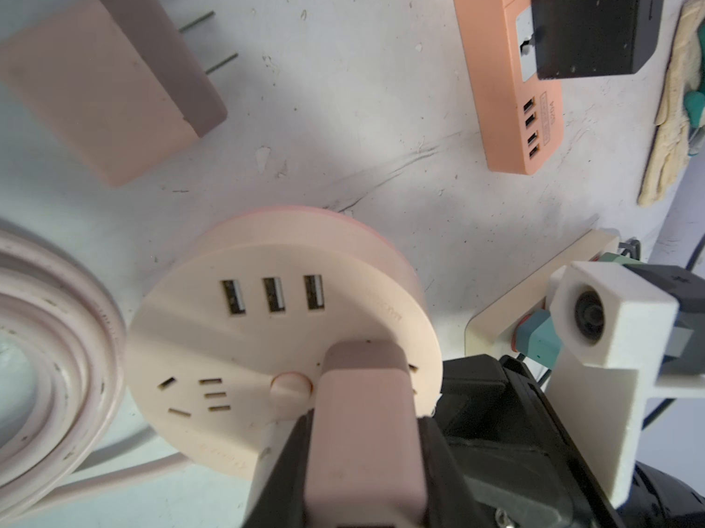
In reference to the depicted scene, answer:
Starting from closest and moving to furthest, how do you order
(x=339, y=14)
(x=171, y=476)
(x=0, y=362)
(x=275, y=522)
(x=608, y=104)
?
1. (x=275, y=522)
2. (x=0, y=362)
3. (x=339, y=14)
4. (x=171, y=476)
5. (x=608, y=104)

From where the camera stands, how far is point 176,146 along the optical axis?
0.353 feet

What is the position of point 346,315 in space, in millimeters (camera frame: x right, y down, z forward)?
(-2, 15, 98)

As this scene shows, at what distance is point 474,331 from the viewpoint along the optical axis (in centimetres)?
27.8

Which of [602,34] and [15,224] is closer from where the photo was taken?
[15,224]

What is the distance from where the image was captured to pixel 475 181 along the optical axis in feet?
0.750

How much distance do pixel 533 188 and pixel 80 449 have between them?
33.3 centimetres

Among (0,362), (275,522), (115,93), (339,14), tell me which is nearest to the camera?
(275,522)

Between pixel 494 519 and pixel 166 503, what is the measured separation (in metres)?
0.165

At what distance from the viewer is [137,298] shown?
13.9 cm

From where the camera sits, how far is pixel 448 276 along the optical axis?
246 mm

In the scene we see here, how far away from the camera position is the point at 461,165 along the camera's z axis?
0.709 feet

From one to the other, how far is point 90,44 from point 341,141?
99 millimetres

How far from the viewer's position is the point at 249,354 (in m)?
0.104

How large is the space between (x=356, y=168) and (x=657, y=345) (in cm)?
14.6

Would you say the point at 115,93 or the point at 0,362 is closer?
the point at 115,93

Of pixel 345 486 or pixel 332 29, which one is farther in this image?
pixel 332 29

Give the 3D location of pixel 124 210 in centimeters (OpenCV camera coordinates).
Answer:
(-8.7, -2.0, 12.7)

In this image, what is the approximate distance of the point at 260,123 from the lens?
0.465 feet

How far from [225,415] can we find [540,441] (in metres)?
0.130

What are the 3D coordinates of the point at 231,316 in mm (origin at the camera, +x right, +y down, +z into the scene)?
(-36, 15, 97)

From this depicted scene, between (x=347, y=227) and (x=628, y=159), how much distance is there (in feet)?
1.488

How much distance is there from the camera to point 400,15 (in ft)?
0.523
